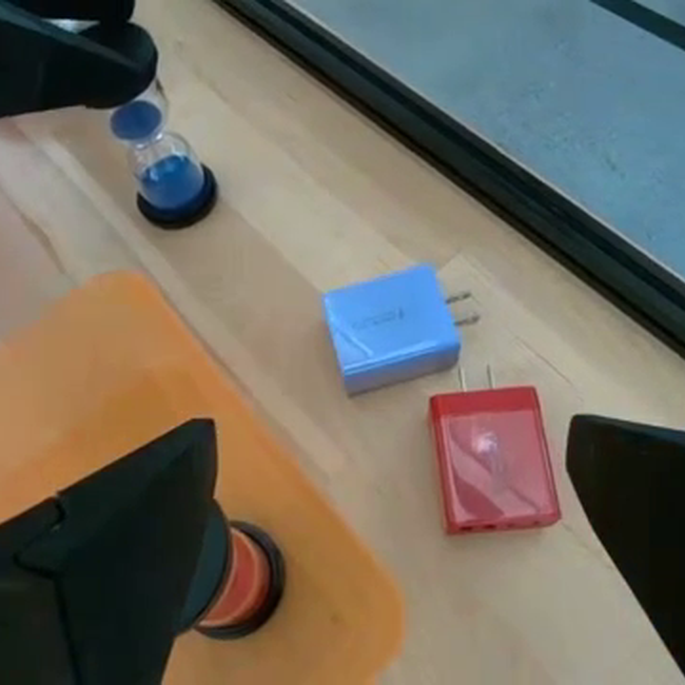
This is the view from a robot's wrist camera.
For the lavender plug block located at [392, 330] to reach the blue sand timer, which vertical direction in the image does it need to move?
up
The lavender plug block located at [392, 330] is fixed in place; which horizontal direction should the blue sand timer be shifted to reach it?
right
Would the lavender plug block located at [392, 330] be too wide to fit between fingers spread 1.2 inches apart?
yes
